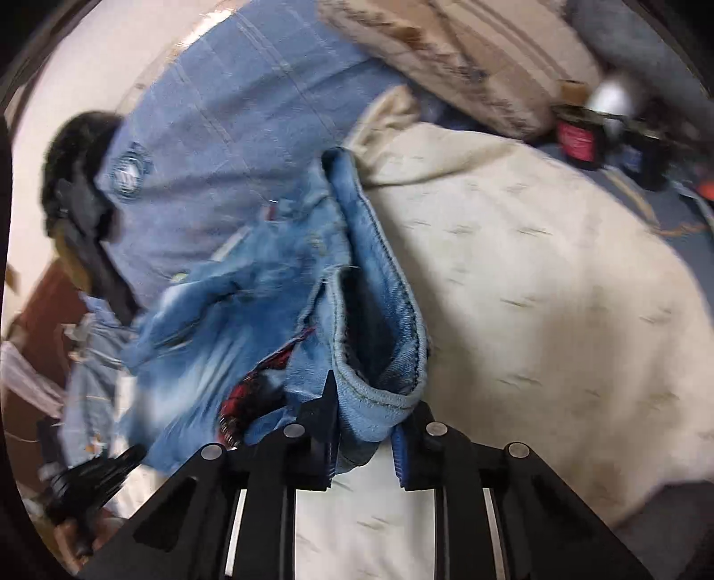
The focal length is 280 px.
> Estimate depth: the spot at (485, 200).
198 mm
> What's the distance to the spot at (441, 101) from the camera position?
319 mm
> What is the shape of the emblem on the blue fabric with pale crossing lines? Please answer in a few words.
Round.
> What is the depth value of the blue plaid cover at pixel (232, 112)?
339 mm
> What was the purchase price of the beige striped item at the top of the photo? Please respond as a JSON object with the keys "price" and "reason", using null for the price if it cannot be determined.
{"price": null, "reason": "The purchase price cannot be determined from the photo."}
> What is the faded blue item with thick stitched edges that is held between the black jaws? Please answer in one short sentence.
It is a denim garment.
